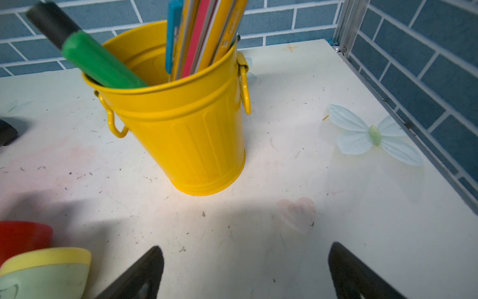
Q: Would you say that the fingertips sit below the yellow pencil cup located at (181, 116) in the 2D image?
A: Yes.
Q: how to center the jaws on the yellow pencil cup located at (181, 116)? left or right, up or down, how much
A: I'd say 1.4 in to the left and 2.5 in up.
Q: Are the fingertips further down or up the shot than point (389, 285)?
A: The fingertips are further up in the shot.
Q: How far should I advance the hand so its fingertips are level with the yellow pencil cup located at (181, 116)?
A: Around 1.4 in forward.
